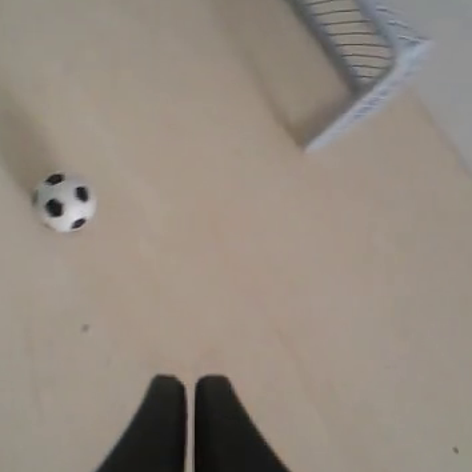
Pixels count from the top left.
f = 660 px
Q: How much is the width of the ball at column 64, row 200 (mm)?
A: 33
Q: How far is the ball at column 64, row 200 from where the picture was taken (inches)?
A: 14.6
